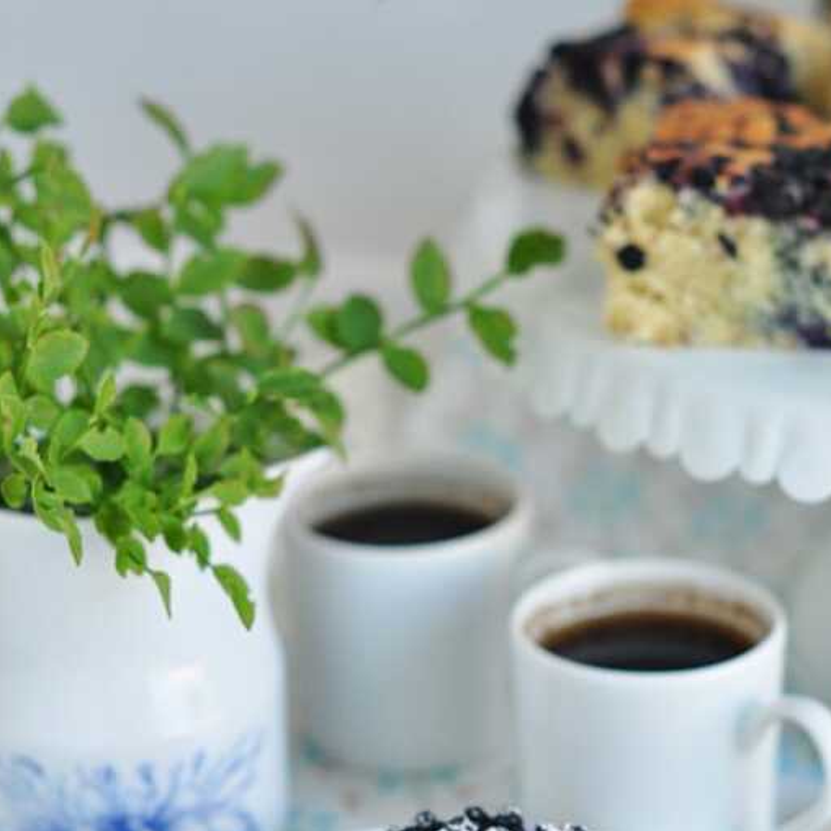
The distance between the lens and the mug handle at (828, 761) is 71.9 cm.
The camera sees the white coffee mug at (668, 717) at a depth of 71.5 cm.
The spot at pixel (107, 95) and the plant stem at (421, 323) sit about 29.4 cm from each other.
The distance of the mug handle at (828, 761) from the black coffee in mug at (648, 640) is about 6.2 cm.
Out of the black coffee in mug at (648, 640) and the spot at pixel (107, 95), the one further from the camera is the spot at pixel (107, 95).
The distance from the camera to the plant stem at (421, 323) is 75.2 cm.
